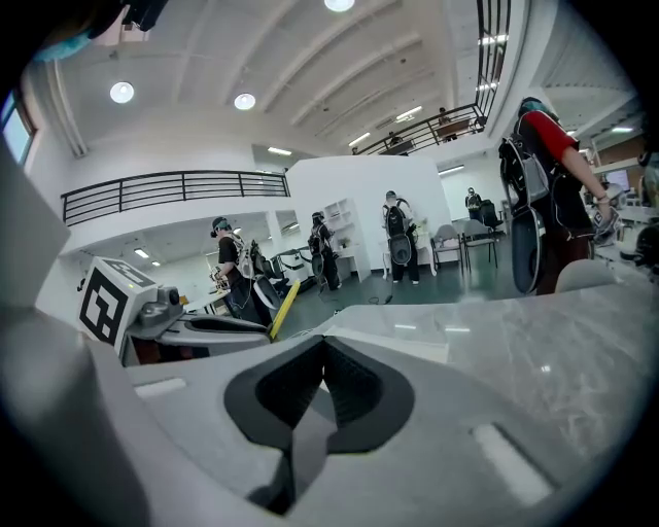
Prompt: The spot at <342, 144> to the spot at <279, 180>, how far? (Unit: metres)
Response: 3.13m.

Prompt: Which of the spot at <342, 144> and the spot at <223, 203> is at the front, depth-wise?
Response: The spot at <223, 203>.

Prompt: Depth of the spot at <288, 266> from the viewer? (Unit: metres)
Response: 3.56m.

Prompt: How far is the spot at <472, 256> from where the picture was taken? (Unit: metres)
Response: 2.25m.

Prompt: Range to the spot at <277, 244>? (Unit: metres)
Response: 4.09m.

